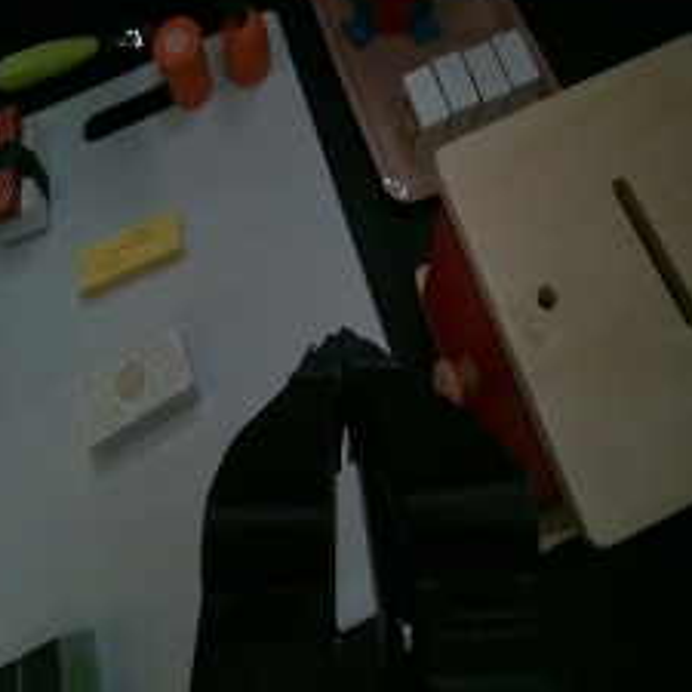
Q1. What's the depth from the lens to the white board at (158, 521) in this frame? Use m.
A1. 0.287

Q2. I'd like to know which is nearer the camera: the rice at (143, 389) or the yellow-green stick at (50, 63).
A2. rice

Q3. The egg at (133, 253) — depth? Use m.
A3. 0.335

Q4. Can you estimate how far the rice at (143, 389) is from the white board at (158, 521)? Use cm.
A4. 6.0

